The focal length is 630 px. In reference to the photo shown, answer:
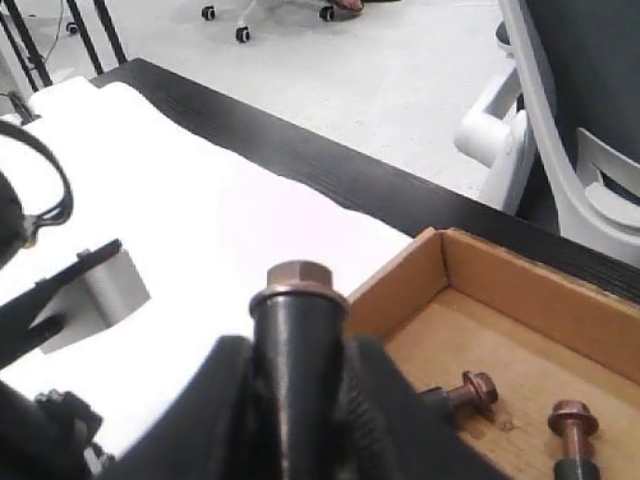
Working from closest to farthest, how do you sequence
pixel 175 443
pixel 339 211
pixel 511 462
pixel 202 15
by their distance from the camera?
pixel 175 443 → pixel 511 462 → pixel 339 211 → pixel 202 15

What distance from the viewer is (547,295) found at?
32.6cm

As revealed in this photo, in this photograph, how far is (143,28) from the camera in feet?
9.62

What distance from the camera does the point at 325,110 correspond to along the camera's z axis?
2.06 metres

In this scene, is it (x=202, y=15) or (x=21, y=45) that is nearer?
(x=21, y=45)

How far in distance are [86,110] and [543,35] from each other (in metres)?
0.46

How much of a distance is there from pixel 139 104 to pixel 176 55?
217.8cm

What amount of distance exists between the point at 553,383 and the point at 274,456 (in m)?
0.25

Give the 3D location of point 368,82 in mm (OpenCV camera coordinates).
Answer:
(169, -551, 2167)

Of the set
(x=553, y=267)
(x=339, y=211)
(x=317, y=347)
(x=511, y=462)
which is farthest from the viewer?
(x=339, y=211)

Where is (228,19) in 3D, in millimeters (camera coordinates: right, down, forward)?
(-425, -1019, 2844)

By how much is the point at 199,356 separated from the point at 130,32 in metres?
2.88

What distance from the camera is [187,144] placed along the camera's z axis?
550 millimetres

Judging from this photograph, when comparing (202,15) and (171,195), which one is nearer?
(171,195)

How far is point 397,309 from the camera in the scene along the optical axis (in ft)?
1.14

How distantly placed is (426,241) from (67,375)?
22.1 cm

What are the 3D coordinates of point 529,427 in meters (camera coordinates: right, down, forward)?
(0.097, 0.087, 0.302)

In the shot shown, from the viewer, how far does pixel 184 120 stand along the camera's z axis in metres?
0.59

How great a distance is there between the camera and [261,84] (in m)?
2.28

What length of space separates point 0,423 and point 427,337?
222mm

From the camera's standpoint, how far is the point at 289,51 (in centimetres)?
247.1

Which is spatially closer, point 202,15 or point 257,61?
point 257,61

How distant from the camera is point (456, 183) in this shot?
1.65 m
